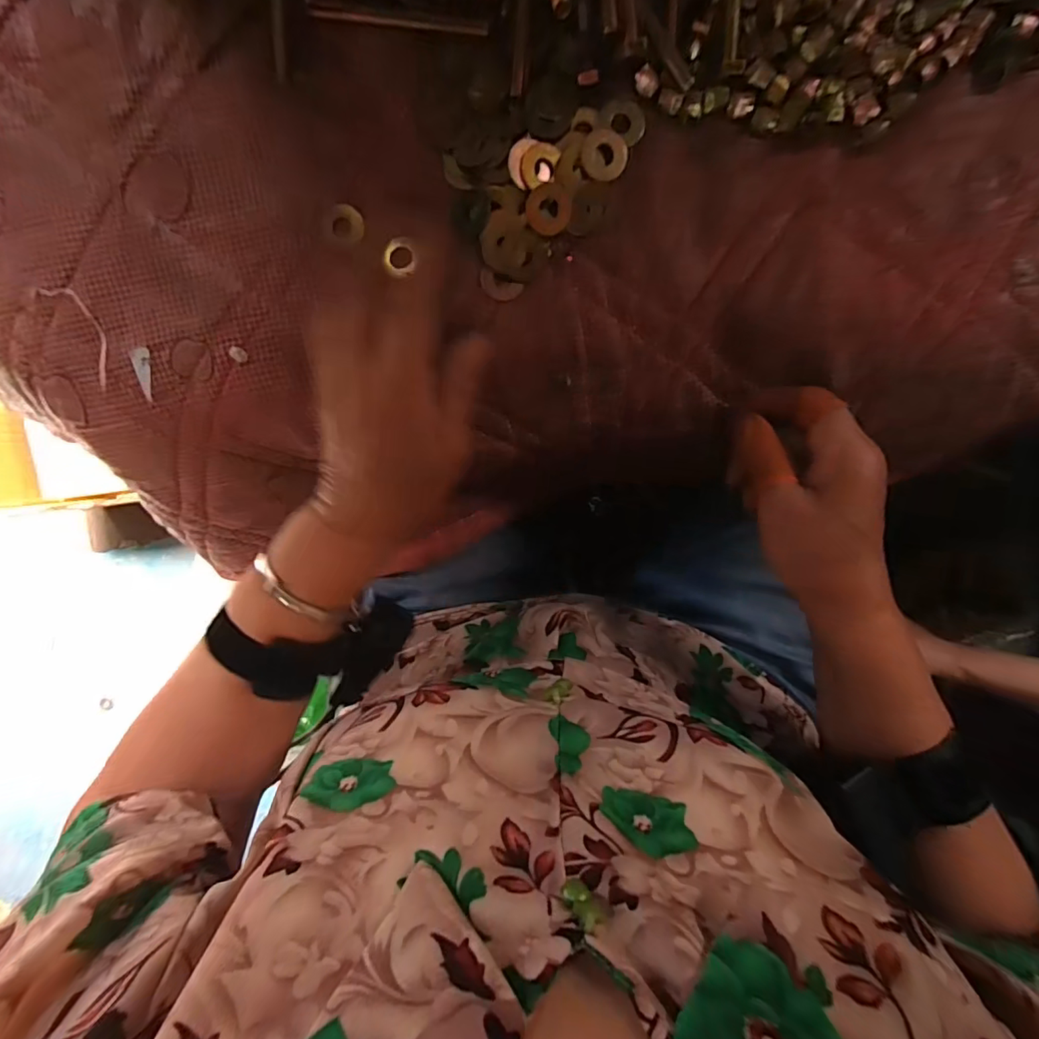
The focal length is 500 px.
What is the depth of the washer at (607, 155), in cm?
26.3
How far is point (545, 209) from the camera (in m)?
0.26
